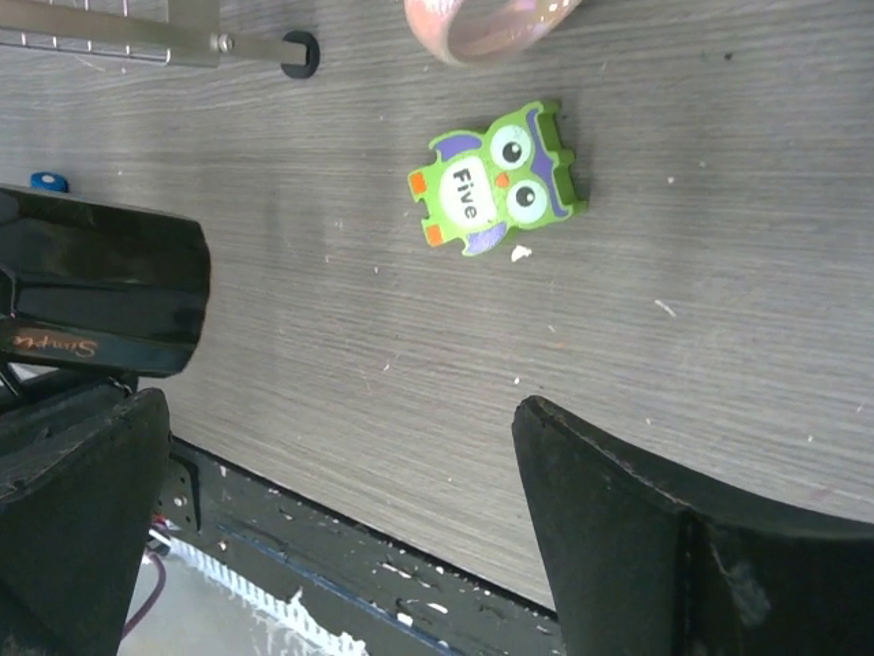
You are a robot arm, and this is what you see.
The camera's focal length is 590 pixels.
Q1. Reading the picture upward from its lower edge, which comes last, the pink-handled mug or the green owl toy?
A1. The pink-handled mug.

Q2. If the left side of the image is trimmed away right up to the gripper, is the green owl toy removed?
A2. No.

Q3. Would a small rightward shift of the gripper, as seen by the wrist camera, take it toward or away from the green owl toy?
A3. Toward.

